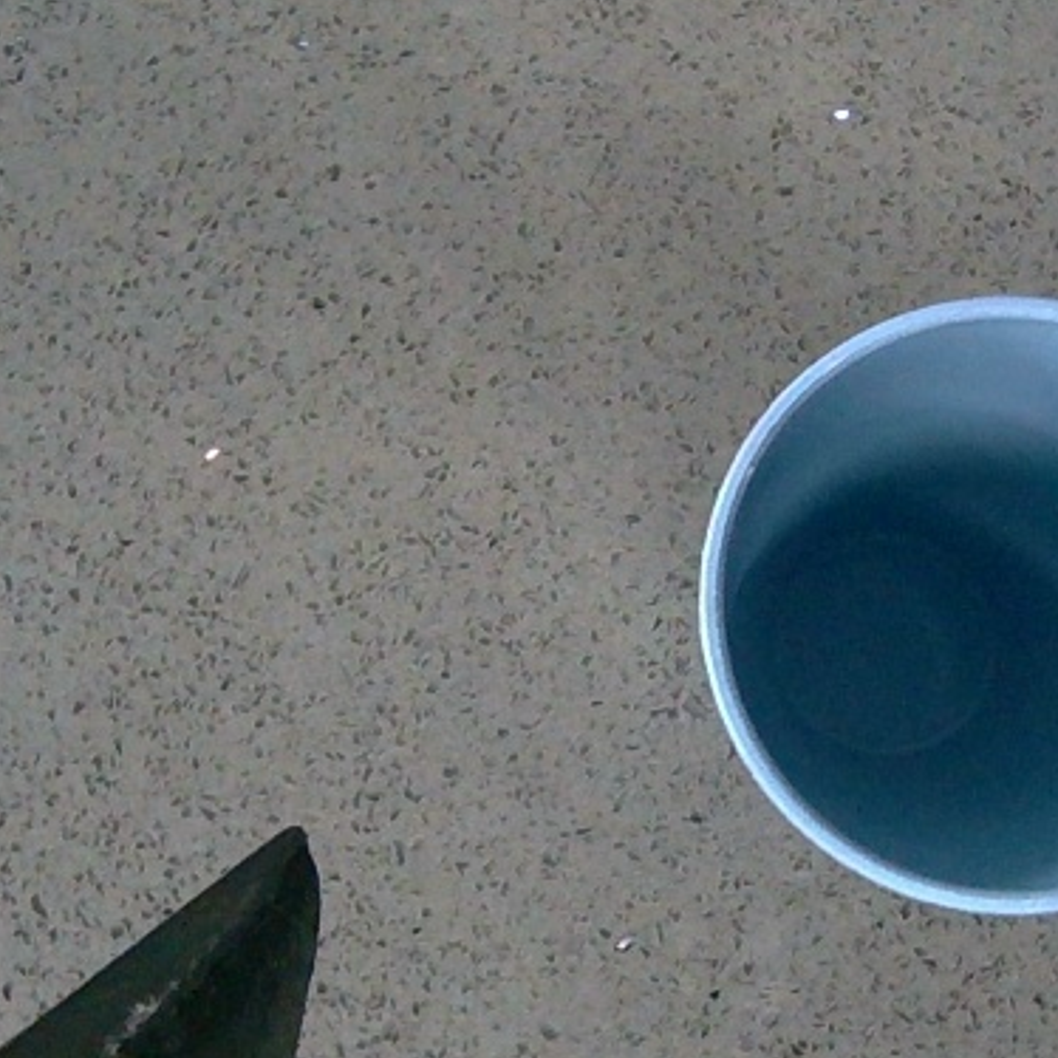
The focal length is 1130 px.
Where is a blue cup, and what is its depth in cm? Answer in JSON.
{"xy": [1011, 694], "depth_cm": 23.5}
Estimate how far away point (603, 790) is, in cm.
24.3
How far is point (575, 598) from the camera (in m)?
0.249
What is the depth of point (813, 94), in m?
0.262
